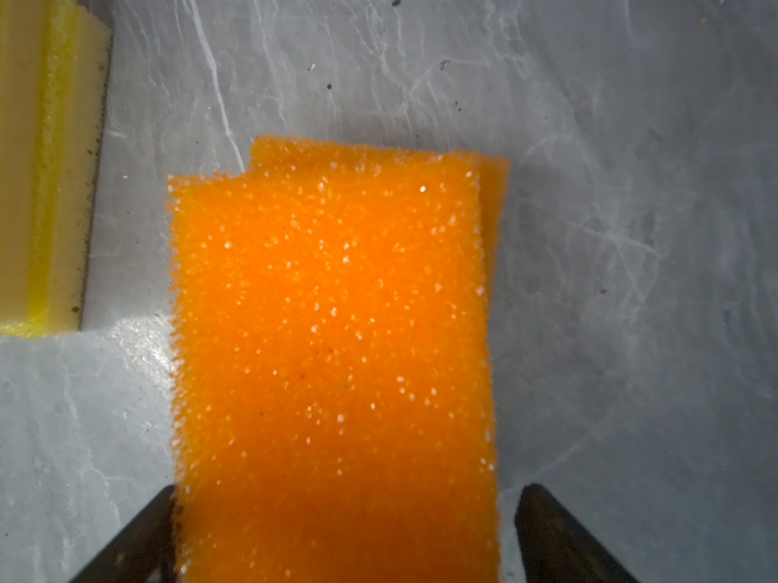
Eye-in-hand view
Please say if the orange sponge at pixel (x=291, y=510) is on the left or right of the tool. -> Left.
